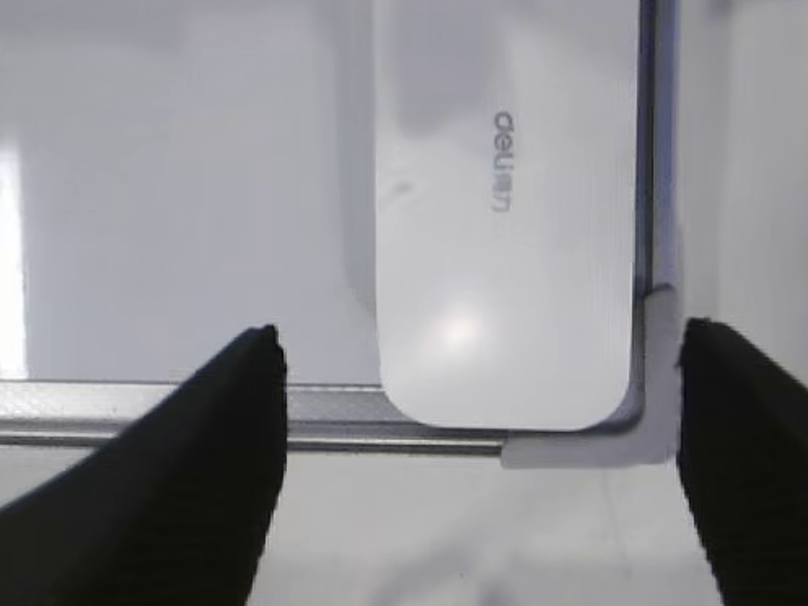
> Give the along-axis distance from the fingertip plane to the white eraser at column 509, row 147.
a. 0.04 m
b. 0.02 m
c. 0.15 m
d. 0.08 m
d
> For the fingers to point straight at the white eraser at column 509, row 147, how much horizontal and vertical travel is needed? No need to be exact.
Right by 0.01 m, up by 0.01 m
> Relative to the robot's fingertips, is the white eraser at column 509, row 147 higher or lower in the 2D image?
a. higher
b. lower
a
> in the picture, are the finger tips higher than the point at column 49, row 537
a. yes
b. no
a
